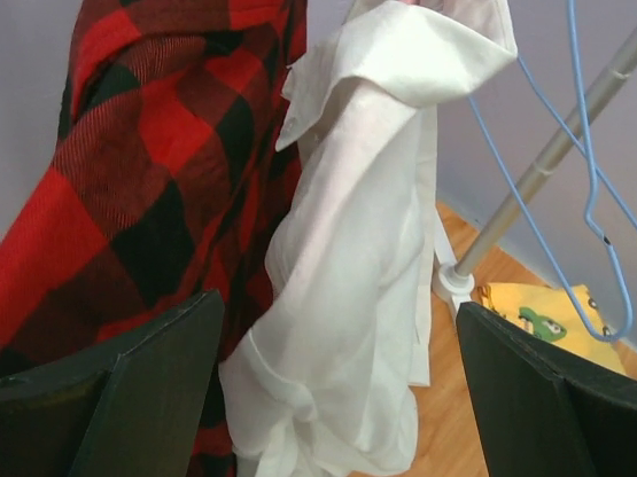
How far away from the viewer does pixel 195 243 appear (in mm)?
187

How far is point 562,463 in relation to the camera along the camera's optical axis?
7.3cm

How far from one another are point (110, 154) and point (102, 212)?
0.060 feet

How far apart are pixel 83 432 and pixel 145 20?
0.440 ft

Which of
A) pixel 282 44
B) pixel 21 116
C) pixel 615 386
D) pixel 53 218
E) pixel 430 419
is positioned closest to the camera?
pixel 615 386

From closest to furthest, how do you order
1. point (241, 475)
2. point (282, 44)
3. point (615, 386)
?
point (615, 386) → point (282, 44) → point (241, 475)

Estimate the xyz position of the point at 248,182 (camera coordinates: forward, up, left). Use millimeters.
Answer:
(256, 31, 39)

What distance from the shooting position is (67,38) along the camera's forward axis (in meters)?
0.420

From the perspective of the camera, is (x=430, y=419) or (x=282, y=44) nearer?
(x=282, y=44)

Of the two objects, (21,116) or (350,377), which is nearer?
(350,377)

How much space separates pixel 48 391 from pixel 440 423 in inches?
21.57

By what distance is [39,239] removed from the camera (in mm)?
115

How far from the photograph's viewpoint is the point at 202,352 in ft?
0.419

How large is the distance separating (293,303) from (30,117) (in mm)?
415

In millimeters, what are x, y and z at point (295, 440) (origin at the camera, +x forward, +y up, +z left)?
(323, -148, 17)

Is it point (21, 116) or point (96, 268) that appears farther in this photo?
point (21, 116)

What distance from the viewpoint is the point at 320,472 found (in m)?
0.435

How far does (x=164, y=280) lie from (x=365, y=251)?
89 mm

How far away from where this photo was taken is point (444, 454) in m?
0.516

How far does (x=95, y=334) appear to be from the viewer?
0.141 meters

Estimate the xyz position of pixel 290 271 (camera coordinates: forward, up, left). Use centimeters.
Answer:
(16.3, -1.2, 1.0)

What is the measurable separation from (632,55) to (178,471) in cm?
42.5

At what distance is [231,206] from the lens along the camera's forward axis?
22.9 cm
